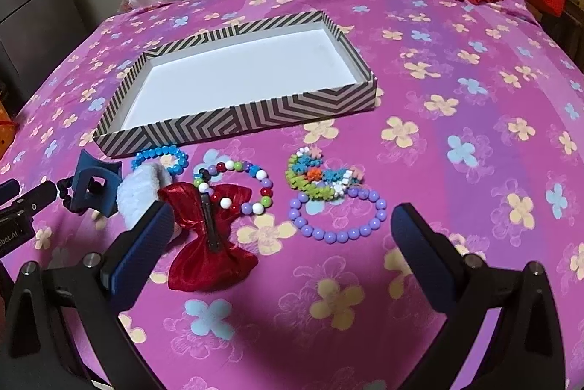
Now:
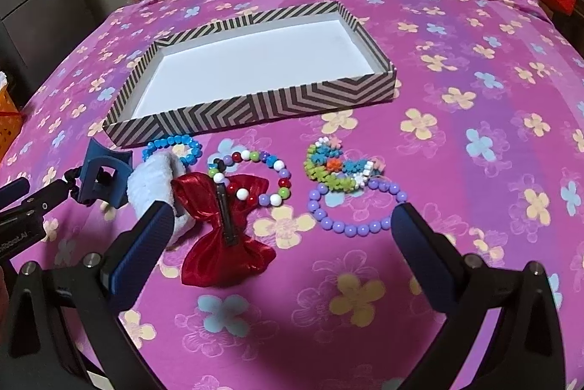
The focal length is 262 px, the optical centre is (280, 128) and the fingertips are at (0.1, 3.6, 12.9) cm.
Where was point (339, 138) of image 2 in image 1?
[320, 148]
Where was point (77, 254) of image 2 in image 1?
[73, 258]
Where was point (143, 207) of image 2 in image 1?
[132, 215]
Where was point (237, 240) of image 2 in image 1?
[221, 247]
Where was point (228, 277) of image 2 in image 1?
[213, 283]
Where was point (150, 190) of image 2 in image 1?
[138, 199]
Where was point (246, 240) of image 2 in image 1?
[230, 247]
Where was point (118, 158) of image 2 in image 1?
[107, 168]
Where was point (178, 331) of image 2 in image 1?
[167, 334]
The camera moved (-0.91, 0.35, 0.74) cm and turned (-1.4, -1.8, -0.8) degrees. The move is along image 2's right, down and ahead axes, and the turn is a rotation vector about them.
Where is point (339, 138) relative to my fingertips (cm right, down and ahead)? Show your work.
Match in image 1: (320, 148)
Lens distortion: small
With the camera's turn undone = (320, 148) rotated by (1.4, 1.8, 0.8) degrees = (328, 142)
Parallax in x = 328 - 339 = -11 px
Pixels from centre = 328 - 280 = 48 px
Depth = (focal length * move right - pixels from centre * move ahead) / parallax = (262 * (-0.91) - 48 * 0.74) / (-11) = (-238.42 - 35.52) / (-11) = -273.94 / (-11) = 24.9 cm
Right of the camera = (x - centre x) * depth / focal length = (339 - 280) * 24.9 / 262 = 5.6 cm
Down from the camera = (y - centre y) * depth / focal length = (138 - 128) * 24.9 / 262 = 1.0 cm
From the fingertips = (right, down, depth) - fingertips = (5.6, 1.0, 24.9) - (0.1, 3.6, 12.9) = (5.5, -2.6, 12.0) cm
Between the fingers? no
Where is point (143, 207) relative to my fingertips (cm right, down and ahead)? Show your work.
Match in image 1: (132, 215)
Lens distortion: too large to triangulate
Depth: about 18.0 cm
Right of the camera: about -10.9 cm
Down from the camera: about 6.2 cm
From the fingertips = (right, down, depth) - fingertips = (-10.9, 6.2, 18.0) - (0.1, 3.6, 12.9) = (-11.0, 2.6, 5.1) cm
Between the fingers? no
